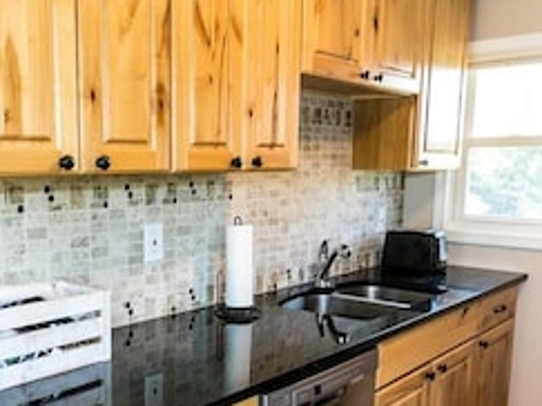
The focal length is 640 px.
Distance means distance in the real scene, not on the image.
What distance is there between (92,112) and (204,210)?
2.92 feet

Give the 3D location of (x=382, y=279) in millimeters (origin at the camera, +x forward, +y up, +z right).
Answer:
(3119, -375, 499)

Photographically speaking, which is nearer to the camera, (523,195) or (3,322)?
(3,322)

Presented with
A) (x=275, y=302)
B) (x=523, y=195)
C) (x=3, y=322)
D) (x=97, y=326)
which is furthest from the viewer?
(x=523, y=195)

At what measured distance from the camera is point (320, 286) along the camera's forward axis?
9.51 ft

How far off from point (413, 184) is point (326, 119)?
33.7 inches

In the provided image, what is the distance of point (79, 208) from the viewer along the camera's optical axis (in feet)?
6.26

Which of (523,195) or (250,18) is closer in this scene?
(250,18)

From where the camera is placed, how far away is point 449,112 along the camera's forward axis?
3.30 metres

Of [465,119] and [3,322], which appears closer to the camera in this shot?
[3,322]

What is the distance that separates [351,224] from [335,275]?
29 cm

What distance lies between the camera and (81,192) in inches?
75.3

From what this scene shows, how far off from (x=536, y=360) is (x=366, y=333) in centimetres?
166

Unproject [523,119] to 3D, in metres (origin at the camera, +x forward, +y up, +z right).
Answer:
(3.44, 0.38, 1.19)

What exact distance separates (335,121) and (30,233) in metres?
1.74

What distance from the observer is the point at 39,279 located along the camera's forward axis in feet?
5.79

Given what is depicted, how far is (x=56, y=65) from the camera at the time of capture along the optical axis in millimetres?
1457

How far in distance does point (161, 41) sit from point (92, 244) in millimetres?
655

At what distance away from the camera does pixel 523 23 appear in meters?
3.35

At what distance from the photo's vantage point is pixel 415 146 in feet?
10.0

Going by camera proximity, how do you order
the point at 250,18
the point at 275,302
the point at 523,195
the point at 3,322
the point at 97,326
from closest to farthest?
1. the point at 3,322
2. the point at 97,326
3. the point at 250,18
4. the point at 275,302
5. the point at 523,195

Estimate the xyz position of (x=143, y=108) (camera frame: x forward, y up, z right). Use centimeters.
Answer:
(168, 25, -34)

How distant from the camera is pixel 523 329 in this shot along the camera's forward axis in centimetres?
340
